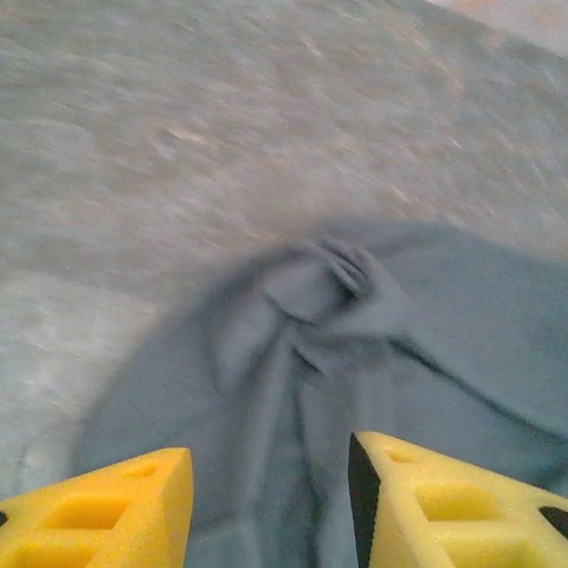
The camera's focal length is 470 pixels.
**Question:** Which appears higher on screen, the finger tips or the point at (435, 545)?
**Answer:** the finger tips

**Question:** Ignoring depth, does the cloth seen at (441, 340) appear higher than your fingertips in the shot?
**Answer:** yes

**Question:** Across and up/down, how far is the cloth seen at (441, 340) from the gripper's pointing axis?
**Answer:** right 12.9 centimetres, down 11.7 centimetres

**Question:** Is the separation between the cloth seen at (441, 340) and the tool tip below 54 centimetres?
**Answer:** yes

